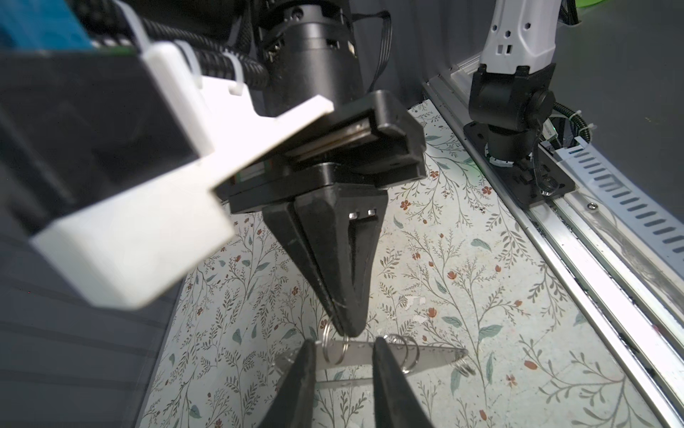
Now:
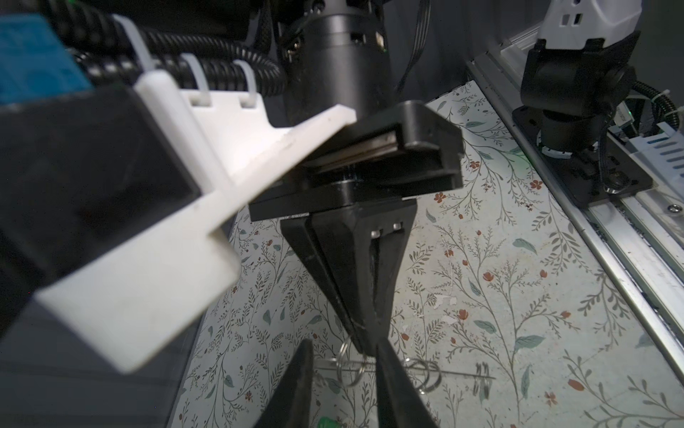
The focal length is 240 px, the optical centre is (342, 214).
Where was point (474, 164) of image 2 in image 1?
[434, 174]
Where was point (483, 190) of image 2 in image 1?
[443, 197]
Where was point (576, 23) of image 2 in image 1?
[508, 52]
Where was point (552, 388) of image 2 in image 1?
[511, 371]
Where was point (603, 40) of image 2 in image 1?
[528, 67]
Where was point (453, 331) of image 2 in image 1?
[424, 330]
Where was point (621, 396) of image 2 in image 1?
[566, 369]
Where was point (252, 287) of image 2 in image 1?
[219, 307]
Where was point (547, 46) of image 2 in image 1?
[488, 70]
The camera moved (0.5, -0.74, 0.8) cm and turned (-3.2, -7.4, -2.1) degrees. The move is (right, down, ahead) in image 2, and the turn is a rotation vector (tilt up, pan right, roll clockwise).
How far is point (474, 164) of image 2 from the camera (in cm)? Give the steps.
Match in image 1: (434, 174)
Lens distortion: small
Without the rotation = (434, 174) rotated by (3.2, 7.4, 2.1) degrees = (475, 161)
Shift in y = 161 - 164 = -3 px, too small to triangulate
Depth by eye ~ 40.8 cm
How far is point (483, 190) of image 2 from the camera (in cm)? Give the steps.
Match in image 1: (443, 197)
Lens distortion: small
Without the rotation = (443, 197) rotated by (3.2, 7.4, 2.1) degrees = (483, 186)
Shift in y = 186 - 190 = -4 px, too small to triangulate
Depth by eye ~ 37.6 cm
